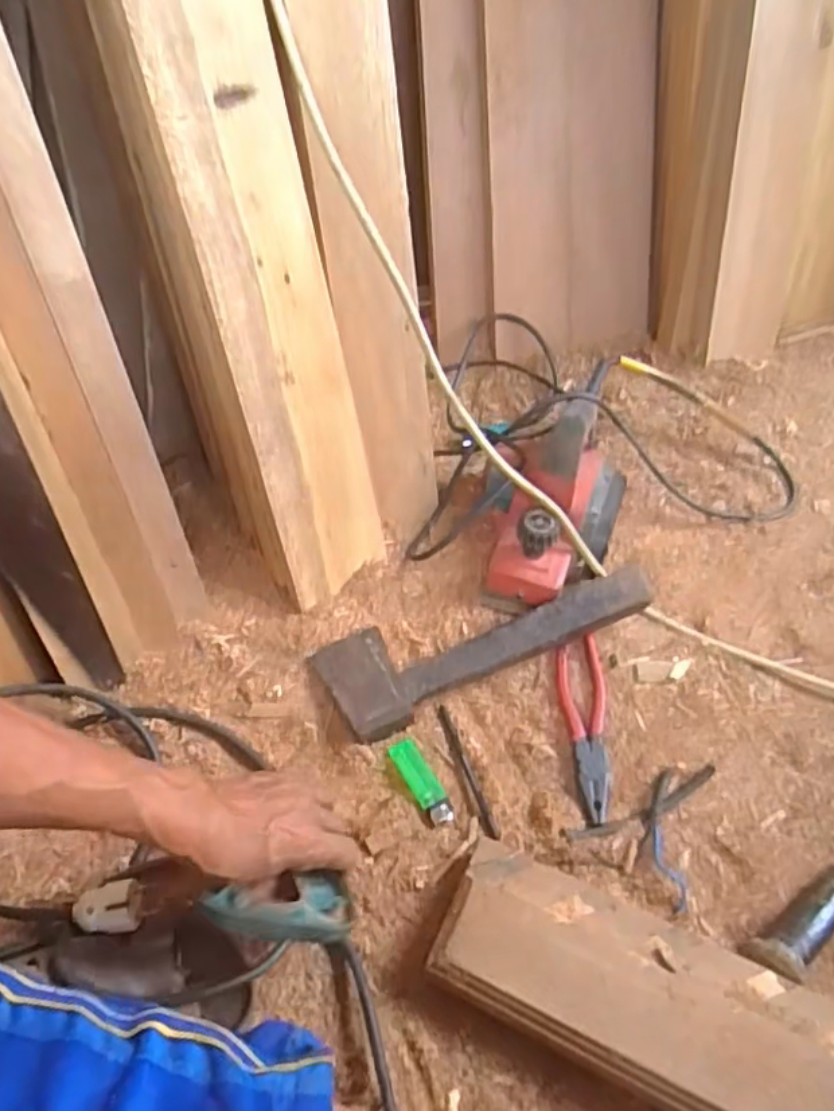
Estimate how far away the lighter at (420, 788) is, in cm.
68.6
